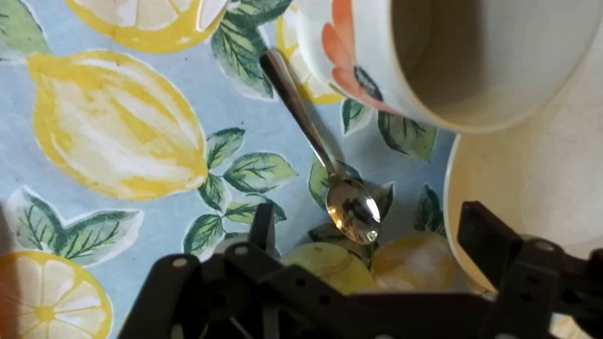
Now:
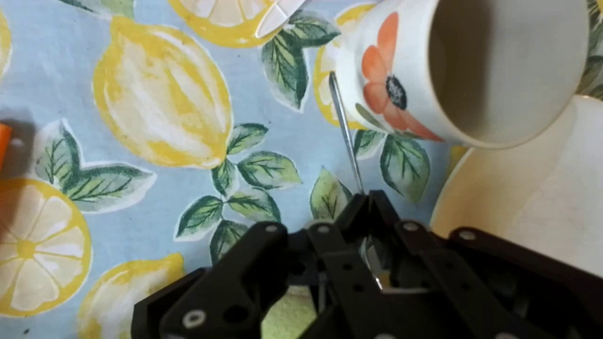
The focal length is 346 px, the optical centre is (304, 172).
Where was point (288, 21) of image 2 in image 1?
[231, 0]
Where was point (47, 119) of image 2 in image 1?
[7, 191]
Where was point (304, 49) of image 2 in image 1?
[259, 26]
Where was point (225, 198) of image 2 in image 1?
[221, 213]
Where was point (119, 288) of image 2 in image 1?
hidden
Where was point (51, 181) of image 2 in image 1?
[40, 248]
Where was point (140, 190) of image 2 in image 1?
[132, 230]
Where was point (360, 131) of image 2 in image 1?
[346, 101]
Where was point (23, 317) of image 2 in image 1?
out of view
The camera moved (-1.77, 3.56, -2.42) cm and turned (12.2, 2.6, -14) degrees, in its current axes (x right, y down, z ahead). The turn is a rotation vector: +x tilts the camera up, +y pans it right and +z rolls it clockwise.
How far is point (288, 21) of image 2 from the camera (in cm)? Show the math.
Match in image 1: (231, 0)
Lens distortion: small
Corrected for the turn = (231, 0) rotated by (-12.2, -2.6, 14) degrees = (253, 70)
Disparity in y = 70 − 21 = 49 px
Pixels from centre = 70 − 172 = -102 px
Depth = (focal length × move down − pixels from centre × move ahead) ÷ disparity = (346 × 3.56 − (-102) × (-2.42)) ÷ 49 = (1231.76 − 246.84) ÷ 49 = 984.92 ÷ 49 = 20.1 cm
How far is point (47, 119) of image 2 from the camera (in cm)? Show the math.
Match in image 1: (7, 191)
Lens distortion: small
Corrected for the turn = (7, 191) rotated by (-12.2, -2.6, 14) degrees = (-30, 189)
Disparity in x = -30 − 47 = -77 px
Pixels from centre = -30 − 304 = -334 px
Depth = (focal length × move right − pixels from centre × move ahead) ÷ disparity = (346 × (-1.77) − (-334) × (-2.42)) ÷ (-77) = (-612.42 − 808.28) ÷ (-77) = -1420.7 ÷ (-77) = 18.5 cm
